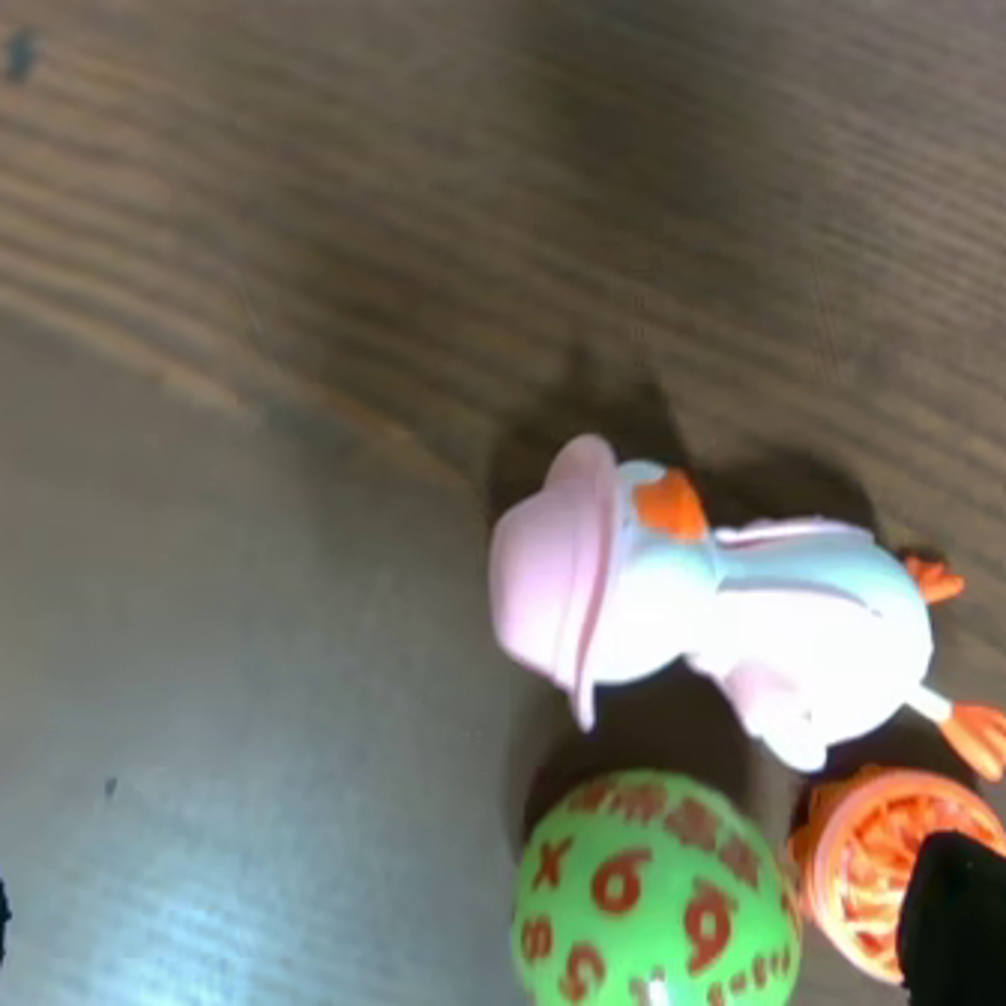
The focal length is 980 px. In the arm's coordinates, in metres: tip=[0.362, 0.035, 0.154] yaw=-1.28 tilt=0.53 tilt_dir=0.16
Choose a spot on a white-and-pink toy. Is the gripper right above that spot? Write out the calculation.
White-and-pink toy: at (630, 588)
Spot straight below the gripper: (378, 710)
Gap right in the picture ≈ 0.052 m
Gap up in the picture ≈ 0.032 m
Picture right, in the arm's axes = (cos(yaw), sin(yaw)) = (cos(-1.28), sin(-1.28)) = (0.287, -0.958)
Picture up, in the arm's axes = (-sin(yaw), cos(yaw)) = (0.958, 0.287)
Move = gap right × picture right + gap up × picture up = 0.052 × (0.287, -0.958) + 0.032 × (0.958, 0.287) = (0.046, -0.041) m
Goal = tip + move = (0.362, 0.035) + (0.046, -0.041) = (0.408, -0.006) m
Length of the move = √(0.046² + (-0.041)²) = 0.062 m
Lined up (within 0.02 m)? 0.062 ≥ 0.02, so no
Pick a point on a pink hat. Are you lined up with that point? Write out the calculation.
Pink hat: at (558, 528)
Spot straight below the gripper: (378, 710)
Gap right in the picture ≈ 0.039 m
Gap up in the picture ≈ 0.046 m
Picture right, in the arm's axes = (cos(yaw), sin(yaw)) = (cos(-1.28), sin(-1.28)) = (0.287, -0.958)
Picture up, in the arm's axes = (-sin(yaw), cos(yaw)) = (0.958, 0.287)
Move = gap right × picture right + gap up × picture up = 0.039 × (0.287, -0.958) + 0.046 × (0.958, 0.287) = (0.055, -0.024) m
Goal = tip + move = (0.362, 0.035) + (0.055, -0.024) = (0.417, 0.011) m
Length of the move = √(0.055² + (-0.024)²) = 0.060 m
Lined up (within 0.02 m)? 0.060 ≥ 0.02, so no
